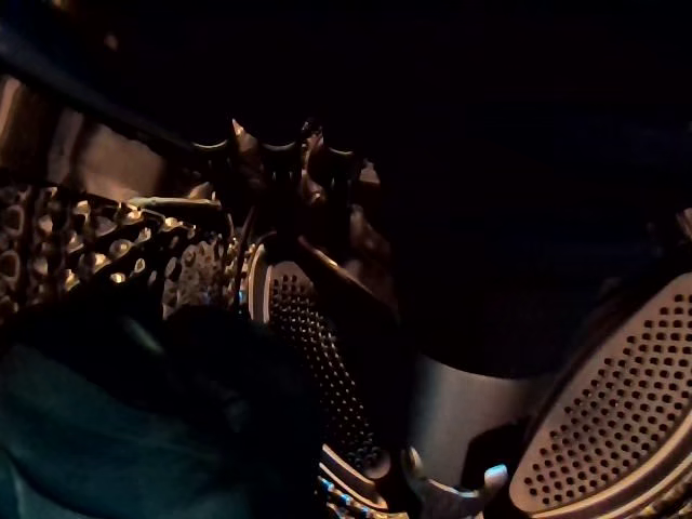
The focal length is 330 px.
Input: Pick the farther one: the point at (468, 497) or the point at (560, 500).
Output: The point at (560, 500)
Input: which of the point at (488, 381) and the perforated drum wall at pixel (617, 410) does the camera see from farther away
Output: The perforated drum wall at pixel (617, 410)
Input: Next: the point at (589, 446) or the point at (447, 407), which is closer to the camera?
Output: The point at (447, 407)
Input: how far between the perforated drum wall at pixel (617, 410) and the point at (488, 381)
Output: 30.8 cm
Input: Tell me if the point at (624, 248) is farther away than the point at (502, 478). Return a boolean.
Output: False
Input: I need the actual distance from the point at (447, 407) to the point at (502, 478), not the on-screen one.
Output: 3.5 cm
